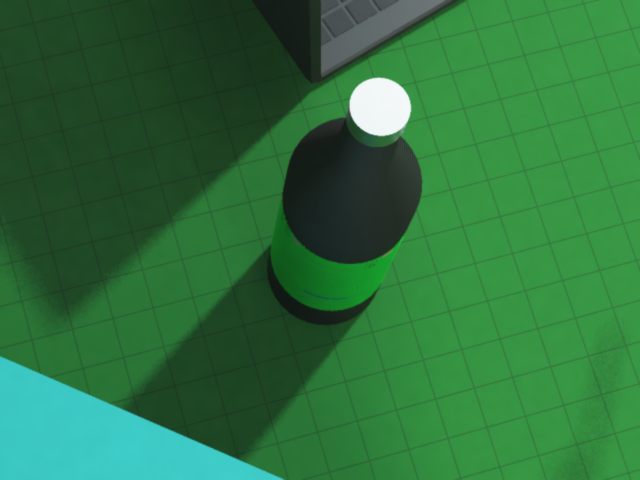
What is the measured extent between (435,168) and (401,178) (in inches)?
9.48

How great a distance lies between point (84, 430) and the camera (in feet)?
2.387

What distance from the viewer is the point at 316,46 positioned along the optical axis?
3.471ft

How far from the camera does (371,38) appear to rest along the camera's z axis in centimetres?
113.4

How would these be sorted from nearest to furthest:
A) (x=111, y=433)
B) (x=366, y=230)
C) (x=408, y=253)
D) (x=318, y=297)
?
(x=111, y=433)
(x=366, y=230)
(x=318, y=297)
(x=408, y=253)

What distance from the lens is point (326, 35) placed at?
3.710ft

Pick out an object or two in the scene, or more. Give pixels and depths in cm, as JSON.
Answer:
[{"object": "bottle", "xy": [345, 208], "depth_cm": 88.6}]

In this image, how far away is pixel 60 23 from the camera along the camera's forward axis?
3.707 ft

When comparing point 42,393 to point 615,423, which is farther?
point 615,423

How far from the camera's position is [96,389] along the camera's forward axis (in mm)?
1061

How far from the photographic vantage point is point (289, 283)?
3.376ft

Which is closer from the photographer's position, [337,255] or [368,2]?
[337,255]

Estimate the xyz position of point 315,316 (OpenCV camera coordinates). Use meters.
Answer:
(-0.003, 0.049, 1.067)

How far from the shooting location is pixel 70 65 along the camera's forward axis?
112.2 centimetres

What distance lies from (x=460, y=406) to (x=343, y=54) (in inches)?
9.92

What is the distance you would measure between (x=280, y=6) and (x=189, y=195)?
141 mm

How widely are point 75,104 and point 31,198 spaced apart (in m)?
0.072

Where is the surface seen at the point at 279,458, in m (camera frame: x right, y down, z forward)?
(-0.026, 0.140, 1.059)
